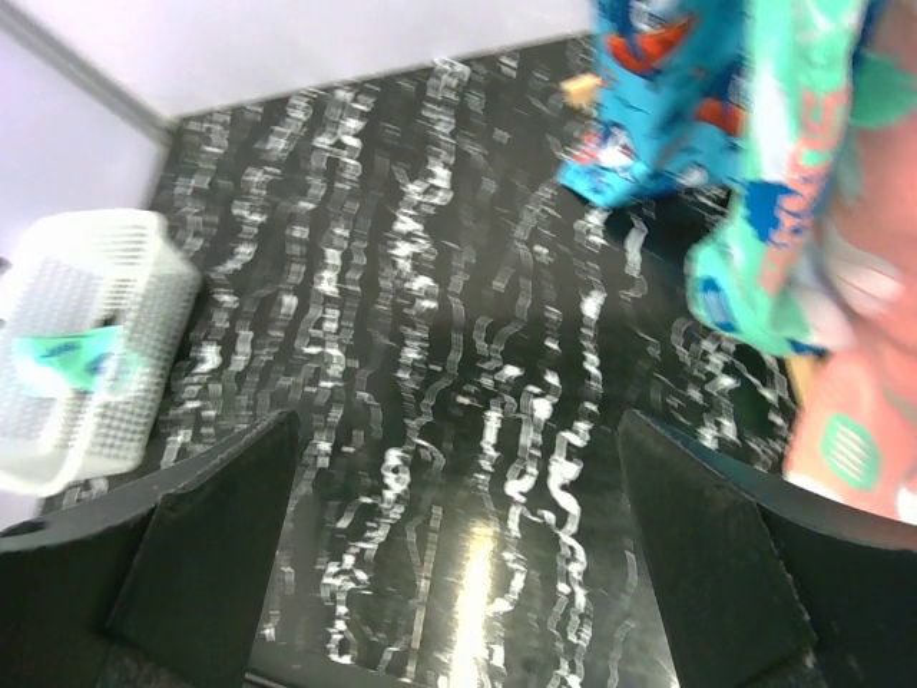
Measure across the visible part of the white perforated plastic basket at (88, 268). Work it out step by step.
Real size: about 33.6 cm
Edge pixels: (100, 211), (100, 475)
Size in pixels = 475 - 211 = 264 px
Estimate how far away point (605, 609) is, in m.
0.451
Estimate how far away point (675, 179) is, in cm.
51.3
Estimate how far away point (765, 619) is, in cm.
7.8
